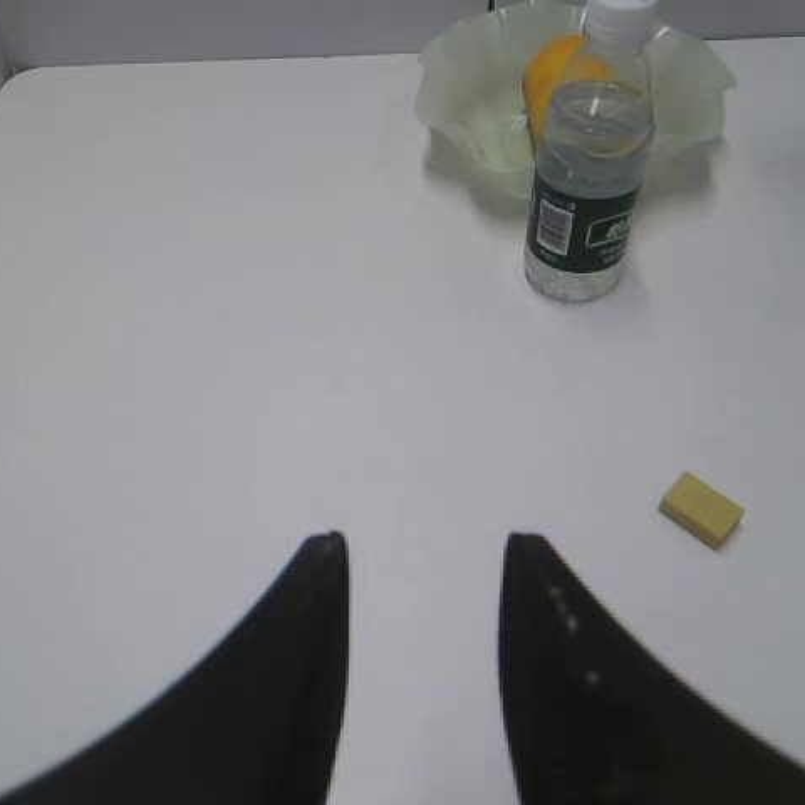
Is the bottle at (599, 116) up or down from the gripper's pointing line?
up
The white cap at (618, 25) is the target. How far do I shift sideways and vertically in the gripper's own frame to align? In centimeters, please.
9.3 to the right and 8.8 up
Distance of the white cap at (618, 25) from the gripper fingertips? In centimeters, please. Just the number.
33.9
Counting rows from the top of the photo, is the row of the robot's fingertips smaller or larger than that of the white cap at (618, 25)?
Larger.
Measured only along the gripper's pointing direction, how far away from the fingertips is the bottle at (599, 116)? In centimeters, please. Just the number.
33.0
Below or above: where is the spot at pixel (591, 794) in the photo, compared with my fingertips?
Below.
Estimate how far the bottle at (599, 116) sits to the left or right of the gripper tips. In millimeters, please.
92 to the right
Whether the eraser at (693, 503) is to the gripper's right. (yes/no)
Yes.
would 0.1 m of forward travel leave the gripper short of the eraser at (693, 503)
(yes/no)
Yes.
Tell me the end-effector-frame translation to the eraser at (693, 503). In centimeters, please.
13.1 to the right, 12.0 down and 24.2 forward
